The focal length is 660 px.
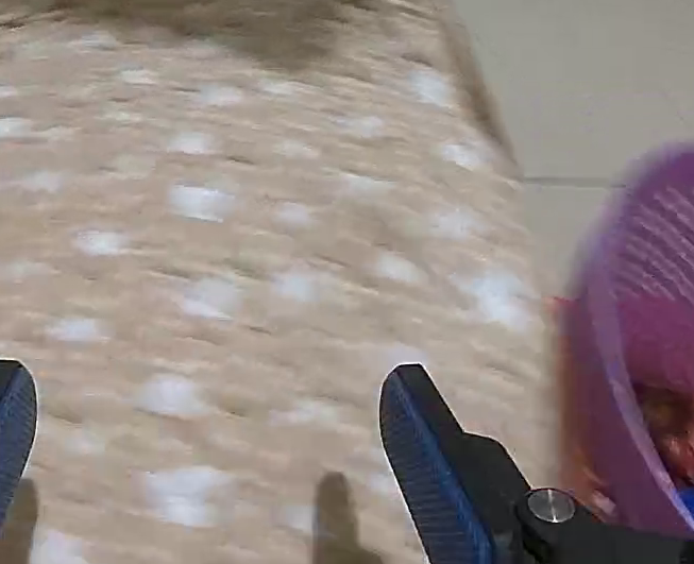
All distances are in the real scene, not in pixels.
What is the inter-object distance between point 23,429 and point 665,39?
4.227ft

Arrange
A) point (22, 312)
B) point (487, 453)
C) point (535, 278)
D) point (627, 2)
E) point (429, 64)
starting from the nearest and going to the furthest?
point (487, 453) < point (22, 312) < point (535, 278) < point (429, 64) < point (627, 2)

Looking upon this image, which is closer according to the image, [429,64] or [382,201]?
[382,201]

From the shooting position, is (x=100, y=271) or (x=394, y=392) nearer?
(x=394, y=392)

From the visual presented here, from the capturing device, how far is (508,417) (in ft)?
0.532

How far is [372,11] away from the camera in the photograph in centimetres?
25.9

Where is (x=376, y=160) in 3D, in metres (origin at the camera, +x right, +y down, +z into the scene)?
(0.010, -0.039, 0.211)

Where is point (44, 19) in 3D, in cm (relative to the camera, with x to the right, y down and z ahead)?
(-13.6, -12.0, 25.8)

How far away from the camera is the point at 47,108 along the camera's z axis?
0.728ft

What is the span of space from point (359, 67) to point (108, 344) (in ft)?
0.478

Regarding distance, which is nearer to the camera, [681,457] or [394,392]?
[394,392]

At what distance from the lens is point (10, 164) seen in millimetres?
201

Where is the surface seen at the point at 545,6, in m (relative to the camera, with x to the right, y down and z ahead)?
(0.389, -0.487, 1.097)

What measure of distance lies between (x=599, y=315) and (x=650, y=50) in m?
1.078

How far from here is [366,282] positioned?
18.3 centimetres

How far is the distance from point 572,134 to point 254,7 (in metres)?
0.733

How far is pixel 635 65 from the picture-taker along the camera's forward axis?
1.022 metres

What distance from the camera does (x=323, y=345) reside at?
171mm

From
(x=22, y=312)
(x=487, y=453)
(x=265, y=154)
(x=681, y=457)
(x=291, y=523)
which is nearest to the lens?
(x=487, y=453)

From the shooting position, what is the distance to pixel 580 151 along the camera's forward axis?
0.876 m

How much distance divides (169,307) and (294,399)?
1.71 inches

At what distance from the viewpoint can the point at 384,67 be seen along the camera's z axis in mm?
244

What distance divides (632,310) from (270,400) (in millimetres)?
259
